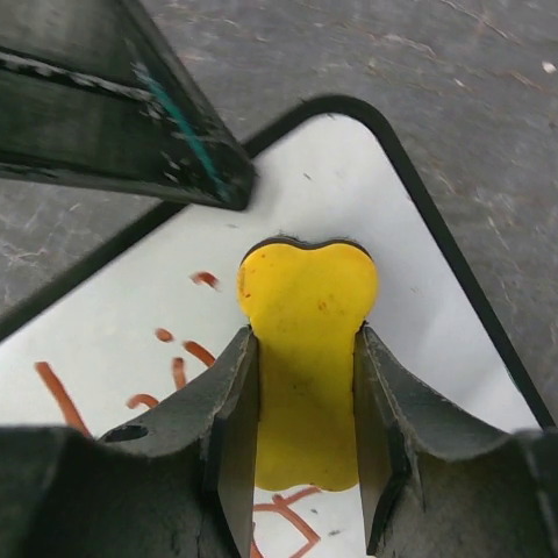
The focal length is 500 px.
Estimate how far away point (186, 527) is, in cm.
6.0
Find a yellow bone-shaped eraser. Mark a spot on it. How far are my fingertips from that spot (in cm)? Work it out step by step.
Where the fingertips would meet: at (308, 337), depth ≈ 15.0 cm
Yellow bone-shaped eraser: at (307, 284), depth ≈ 13.4 cm
Ahead = object depth - fingertip depth = 13.4 - 15.0 = -1.6 cm
Right of the fingertips ≈ 0.0 cm
Down from the fingertips ≈ -1.6 cm
Distance = sqrt(ahead^2 + right^2 + down^2) = sqrt((-1.6)^2 + 0.0^2 + (-1.6)^2) = 2.3 cm
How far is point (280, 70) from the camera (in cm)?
34.8
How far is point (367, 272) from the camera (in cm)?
13.4
